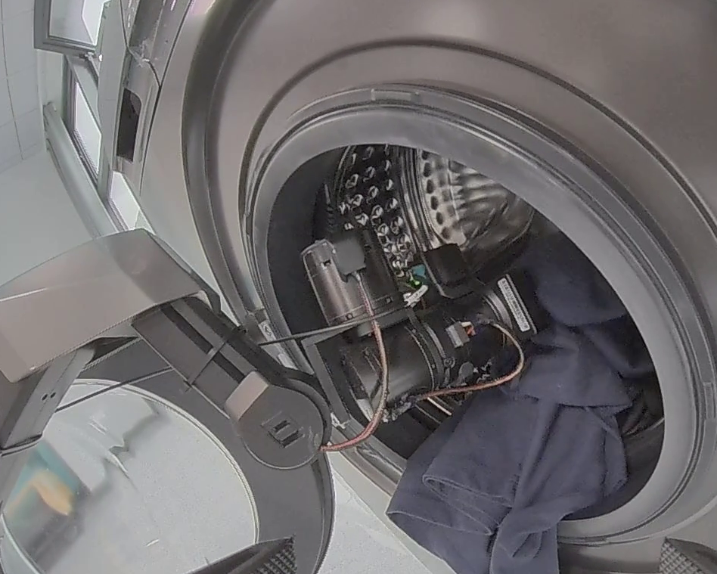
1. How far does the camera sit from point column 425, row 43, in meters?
About 0.129 m.
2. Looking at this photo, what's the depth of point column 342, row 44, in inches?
Point column 342, row 44 sits about 6.1 in away.
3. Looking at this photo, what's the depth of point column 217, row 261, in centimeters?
36.4 cm, roughly.
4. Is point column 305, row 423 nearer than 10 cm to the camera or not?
No
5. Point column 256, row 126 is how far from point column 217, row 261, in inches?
I'd say 6.6 in.
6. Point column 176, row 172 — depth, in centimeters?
Depth: 32.7 cm.
